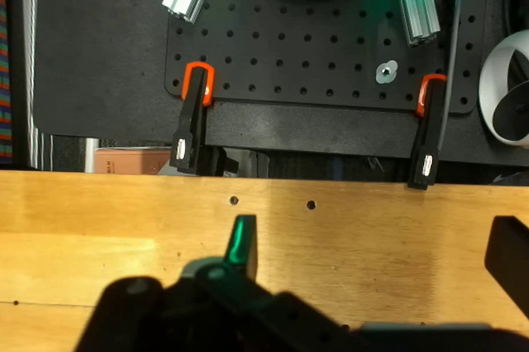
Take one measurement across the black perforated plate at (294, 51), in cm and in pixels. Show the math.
True size ~ 28.1 cm
Edges: (168, 42), (445, 58)
Size in pixels = sqrt((445 - 168)**2 + (58 - 42)**2) = 277 px
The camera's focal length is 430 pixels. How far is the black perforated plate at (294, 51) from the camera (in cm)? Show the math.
Distance = focal length * true size / size in pixels = 430 * 28.1 / 277 = 43.6 cm
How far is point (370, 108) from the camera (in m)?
0.43
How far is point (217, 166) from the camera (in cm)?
46.9
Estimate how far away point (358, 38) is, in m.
0.42
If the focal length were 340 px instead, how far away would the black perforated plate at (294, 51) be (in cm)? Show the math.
Distance = focal length * true size / size in pixels = 340 * 28.1 / 277 = 34.5 cm
